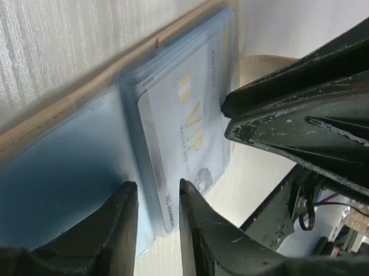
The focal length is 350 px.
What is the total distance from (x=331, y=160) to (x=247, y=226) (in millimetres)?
175

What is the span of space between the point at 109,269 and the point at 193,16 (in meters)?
0.117

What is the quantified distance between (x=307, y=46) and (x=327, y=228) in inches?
24.10

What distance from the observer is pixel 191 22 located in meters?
0.151

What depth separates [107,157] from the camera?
13.6 centimetres

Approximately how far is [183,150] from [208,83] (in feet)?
0.108

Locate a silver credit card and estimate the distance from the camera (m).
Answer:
[181, 122], 0.158 m

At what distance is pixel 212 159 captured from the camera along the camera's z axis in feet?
0.641

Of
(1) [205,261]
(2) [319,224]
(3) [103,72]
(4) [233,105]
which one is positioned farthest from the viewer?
(2) [319,224]

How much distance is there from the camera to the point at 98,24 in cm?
11.3

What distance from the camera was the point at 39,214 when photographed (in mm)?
117

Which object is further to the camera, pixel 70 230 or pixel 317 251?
pixel 317 251

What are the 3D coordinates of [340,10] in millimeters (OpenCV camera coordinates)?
(132, -109, 312)

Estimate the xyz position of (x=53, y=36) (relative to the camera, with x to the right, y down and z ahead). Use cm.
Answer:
(-3.9, -3.0, 10.2)

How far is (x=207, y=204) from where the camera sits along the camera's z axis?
115 millimetres

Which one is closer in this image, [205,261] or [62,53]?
[205,261]

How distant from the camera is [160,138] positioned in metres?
0.149

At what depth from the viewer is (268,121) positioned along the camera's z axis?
157 mm
